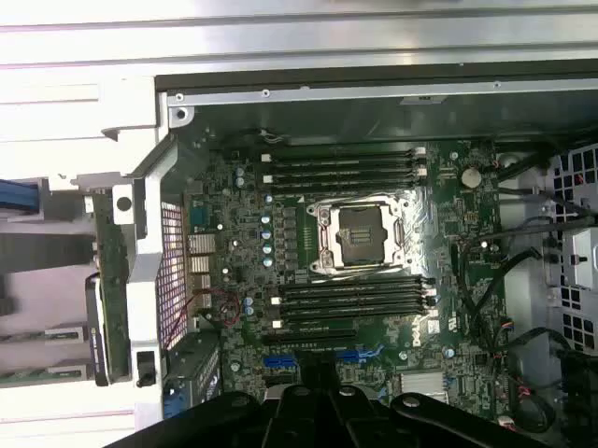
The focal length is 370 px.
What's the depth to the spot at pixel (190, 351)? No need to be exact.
It's about 12 inches away.

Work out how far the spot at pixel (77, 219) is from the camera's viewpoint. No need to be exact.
Close to 14 inches.

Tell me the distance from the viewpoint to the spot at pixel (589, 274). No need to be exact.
It's 13 inches away.

